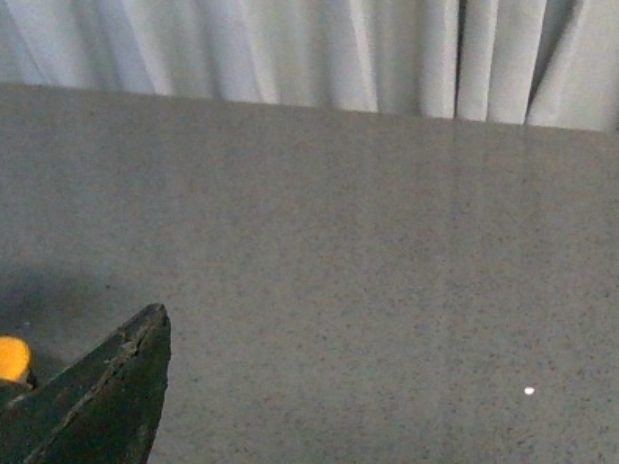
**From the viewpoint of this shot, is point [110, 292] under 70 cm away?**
yep

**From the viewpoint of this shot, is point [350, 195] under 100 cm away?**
yep

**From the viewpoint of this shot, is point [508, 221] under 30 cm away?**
nope

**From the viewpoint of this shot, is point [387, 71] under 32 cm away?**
nope

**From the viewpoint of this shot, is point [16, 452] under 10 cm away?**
yep

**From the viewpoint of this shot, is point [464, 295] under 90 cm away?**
yep

